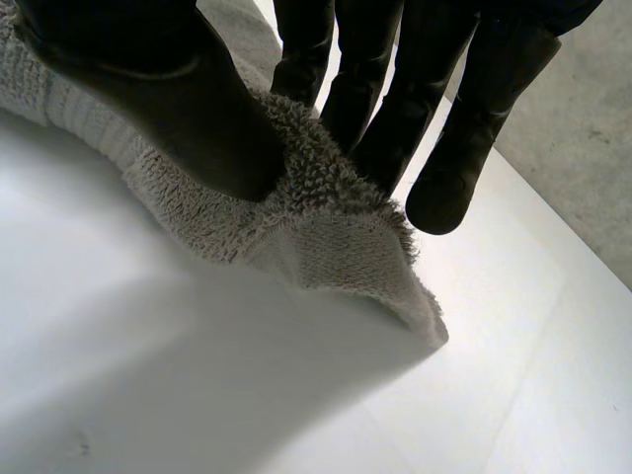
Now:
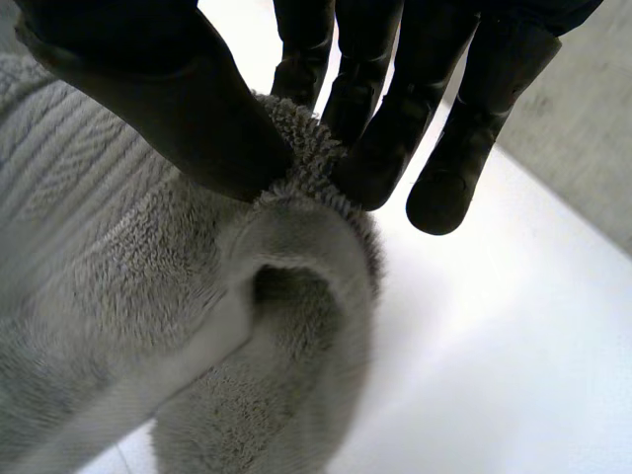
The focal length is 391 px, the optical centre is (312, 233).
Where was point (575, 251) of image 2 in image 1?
[490, 167]
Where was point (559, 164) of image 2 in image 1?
hidden
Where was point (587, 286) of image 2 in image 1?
[495, 186]
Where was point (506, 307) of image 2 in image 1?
hidden
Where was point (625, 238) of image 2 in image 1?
[528, 169]
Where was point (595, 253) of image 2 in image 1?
[505, 173]
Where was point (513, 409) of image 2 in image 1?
hidden
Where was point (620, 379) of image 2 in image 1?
[509, 234]
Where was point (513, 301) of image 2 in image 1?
hidden
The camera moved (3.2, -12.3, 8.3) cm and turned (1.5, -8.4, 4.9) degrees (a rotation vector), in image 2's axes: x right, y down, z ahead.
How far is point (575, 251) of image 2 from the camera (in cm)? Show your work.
Match in image 1: (490, 167)
Lens distortion: small
Corrected for the turn = (490, 167) rotated by (-1.5, 8.4, -4.9) degrees = (557, 154)
Shift in y = 154 - 251 = -97 px
Pixels from centre = 154 - 233 = -79 px
Depth = (focal length * move down - pixels from centre * move ahead) / shift = (391 * (-12.3) - (-79) * 8.3) / (-97) = (-4809.3 - (-655.7)) / (-97) = -4153.6 / (-97) = 42.8 cm
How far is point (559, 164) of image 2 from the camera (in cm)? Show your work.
Match in image 1: hidden, so can't triangulate
Estimated depth ≈ 49.5 cm
